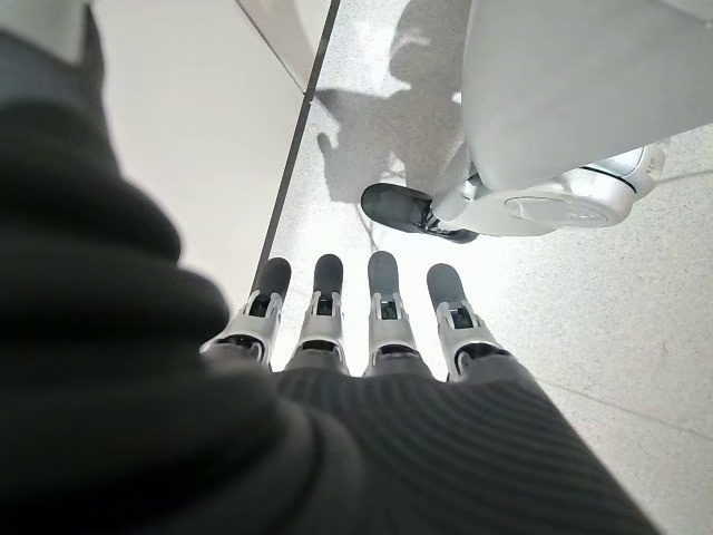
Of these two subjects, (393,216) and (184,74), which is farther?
(393,216)

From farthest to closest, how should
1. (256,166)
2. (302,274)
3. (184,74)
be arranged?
(302,274) → (256,166) → (184,74)

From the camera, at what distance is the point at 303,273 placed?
1.796 feet

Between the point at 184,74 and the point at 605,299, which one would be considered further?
the point at 605,299

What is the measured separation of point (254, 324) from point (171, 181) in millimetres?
211

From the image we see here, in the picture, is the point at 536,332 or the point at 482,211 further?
the point at 536,332

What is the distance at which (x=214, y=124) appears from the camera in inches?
11.40

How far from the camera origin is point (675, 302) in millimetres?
465

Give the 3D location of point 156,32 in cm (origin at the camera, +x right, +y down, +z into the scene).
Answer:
(-10.6, -14.6, 20.6)

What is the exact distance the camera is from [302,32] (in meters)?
0.38

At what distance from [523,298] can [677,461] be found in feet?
1.14

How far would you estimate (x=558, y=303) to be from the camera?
488 millimetres

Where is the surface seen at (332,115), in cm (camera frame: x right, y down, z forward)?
(0.8, -23.8, 51.8)

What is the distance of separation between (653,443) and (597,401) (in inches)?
4.21

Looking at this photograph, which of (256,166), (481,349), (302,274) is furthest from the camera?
(302,274)

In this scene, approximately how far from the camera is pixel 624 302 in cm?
47.6

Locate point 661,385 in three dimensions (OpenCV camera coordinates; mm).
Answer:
(493, 174, 476)

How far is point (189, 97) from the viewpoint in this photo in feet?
0.82

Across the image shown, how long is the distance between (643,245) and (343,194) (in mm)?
440

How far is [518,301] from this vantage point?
0.50 m

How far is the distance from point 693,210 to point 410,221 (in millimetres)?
402

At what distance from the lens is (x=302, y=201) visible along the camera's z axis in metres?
0.54

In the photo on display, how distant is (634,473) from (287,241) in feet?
2.13
